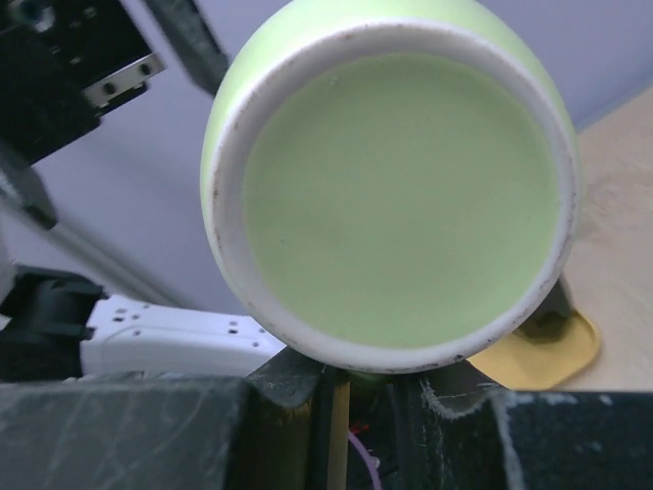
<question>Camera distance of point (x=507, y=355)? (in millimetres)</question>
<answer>477 mm</answer>
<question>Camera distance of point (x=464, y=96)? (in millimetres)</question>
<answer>64 mm</answer>
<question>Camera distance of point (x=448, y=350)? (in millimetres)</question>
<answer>79 mm</answer>
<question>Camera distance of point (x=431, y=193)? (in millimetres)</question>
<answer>71 mm</answer>
